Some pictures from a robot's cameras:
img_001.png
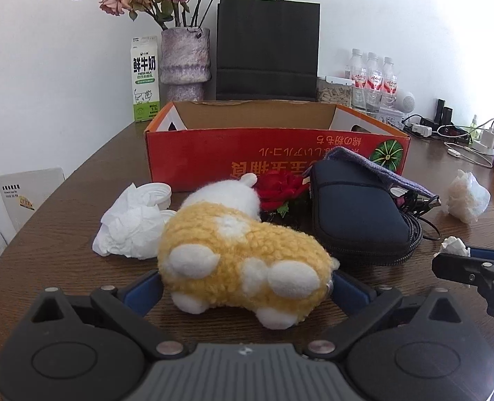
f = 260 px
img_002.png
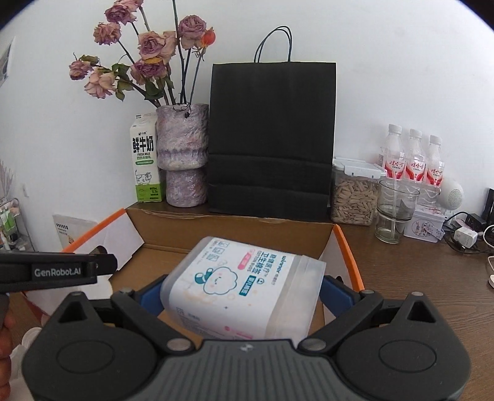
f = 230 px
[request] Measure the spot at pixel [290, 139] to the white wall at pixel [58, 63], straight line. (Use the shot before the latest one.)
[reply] About 836 mm.
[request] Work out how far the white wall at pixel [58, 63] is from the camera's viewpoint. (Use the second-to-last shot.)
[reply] About 591 mm.
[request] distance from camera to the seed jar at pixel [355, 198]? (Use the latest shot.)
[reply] About 437 mm.
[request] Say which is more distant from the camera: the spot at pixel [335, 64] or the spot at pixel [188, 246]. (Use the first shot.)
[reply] The spot at pixel [335, 64].
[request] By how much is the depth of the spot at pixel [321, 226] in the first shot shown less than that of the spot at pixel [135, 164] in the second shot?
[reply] 365 mm.
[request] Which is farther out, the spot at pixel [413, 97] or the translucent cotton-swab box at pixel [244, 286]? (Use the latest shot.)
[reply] The spot at pixel [413, 97].
